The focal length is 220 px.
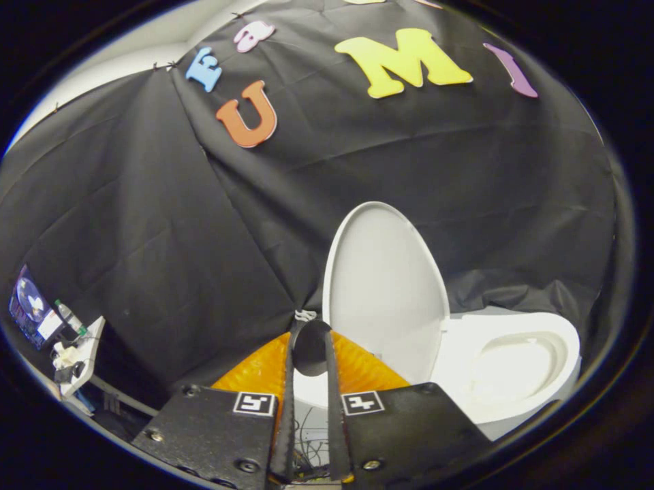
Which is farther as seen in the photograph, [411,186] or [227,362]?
[227,362]

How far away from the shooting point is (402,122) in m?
0.60

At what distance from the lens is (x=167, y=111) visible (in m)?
0.61

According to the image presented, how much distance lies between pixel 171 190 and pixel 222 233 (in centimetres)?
36.1

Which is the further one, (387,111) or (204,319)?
(204,319)

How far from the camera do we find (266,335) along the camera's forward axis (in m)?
1.30

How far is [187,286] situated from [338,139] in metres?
0.99

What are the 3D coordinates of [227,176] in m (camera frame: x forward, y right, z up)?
(0.973, -0.492, 0.398)

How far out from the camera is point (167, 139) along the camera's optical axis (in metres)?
0.67

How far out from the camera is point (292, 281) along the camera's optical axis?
56.04 inches

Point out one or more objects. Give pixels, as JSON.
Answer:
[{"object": "small white shelf", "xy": [83, 354]}, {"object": "bottle", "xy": [69, 316]}, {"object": "white toilet", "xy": [505, 367]}]

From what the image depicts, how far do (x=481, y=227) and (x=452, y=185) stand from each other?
0.24m

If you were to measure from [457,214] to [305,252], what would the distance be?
0.86m

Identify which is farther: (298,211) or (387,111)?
(298,211)

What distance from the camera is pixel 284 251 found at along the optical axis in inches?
50.24

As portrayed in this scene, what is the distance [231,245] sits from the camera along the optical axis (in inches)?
41.25

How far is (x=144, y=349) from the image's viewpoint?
0.67m

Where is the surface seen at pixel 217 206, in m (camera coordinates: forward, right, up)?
(0.954, -0.526, 0.217)
